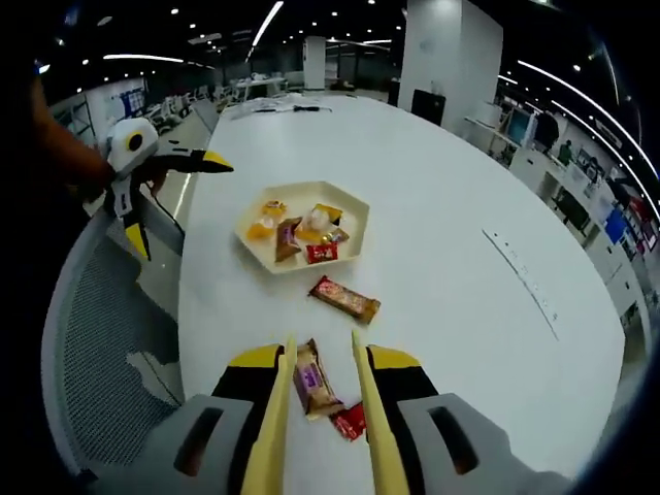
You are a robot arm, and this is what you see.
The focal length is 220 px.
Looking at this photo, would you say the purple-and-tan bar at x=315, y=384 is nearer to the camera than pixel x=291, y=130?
yes

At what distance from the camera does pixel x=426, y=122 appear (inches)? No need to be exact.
40 in

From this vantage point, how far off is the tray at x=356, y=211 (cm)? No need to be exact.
37 cm

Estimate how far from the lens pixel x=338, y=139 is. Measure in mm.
659 mm

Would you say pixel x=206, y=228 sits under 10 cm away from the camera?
no

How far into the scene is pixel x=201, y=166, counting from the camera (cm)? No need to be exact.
25 cm

